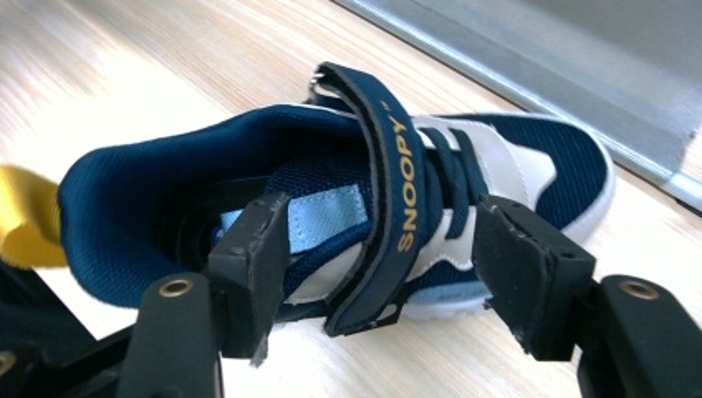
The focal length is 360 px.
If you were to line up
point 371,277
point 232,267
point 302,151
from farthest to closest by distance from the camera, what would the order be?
point 302,151 → point 371,277 → point 232,267

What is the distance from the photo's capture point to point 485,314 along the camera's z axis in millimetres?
176

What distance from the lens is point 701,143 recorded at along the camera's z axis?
19.4cm

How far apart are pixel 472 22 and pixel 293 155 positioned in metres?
0.160

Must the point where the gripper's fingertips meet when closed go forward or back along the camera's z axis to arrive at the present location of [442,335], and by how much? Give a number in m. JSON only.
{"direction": "forward", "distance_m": 0.063}

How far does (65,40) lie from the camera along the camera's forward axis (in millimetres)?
247

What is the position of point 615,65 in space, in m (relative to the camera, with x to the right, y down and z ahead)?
(0.155, -0.078, 0.209)

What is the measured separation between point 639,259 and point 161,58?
30.2 cm

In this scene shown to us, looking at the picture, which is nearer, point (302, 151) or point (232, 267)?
point (232, 267)

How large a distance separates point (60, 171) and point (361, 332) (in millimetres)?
203

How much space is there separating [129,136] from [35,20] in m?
0.128

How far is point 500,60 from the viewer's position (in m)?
0.214

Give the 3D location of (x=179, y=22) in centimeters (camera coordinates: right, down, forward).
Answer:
(-11.7, -12.0, 24.5)

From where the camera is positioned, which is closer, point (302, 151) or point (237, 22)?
point (302, 151)

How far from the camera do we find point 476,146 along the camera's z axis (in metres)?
0.137

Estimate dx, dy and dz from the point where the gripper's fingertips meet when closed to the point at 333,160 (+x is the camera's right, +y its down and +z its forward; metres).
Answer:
(-0.015, -0.021, 0.026)

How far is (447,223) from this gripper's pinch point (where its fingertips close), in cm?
2.4

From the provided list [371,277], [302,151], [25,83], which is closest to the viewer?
[371,277]

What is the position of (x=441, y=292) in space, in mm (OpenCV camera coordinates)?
(36, 37, 142)

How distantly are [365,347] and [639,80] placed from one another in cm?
21.4

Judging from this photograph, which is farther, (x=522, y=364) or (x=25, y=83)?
(x=25, y=83)

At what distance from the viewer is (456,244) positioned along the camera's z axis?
0.124 metres

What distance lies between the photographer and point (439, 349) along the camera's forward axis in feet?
0.569

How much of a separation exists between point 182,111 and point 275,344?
0.149 m

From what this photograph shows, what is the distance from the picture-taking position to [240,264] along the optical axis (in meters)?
0.068

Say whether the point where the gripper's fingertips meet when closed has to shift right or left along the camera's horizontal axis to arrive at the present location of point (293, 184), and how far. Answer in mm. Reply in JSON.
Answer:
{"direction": "left", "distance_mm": 29}

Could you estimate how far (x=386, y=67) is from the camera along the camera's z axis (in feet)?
0.728
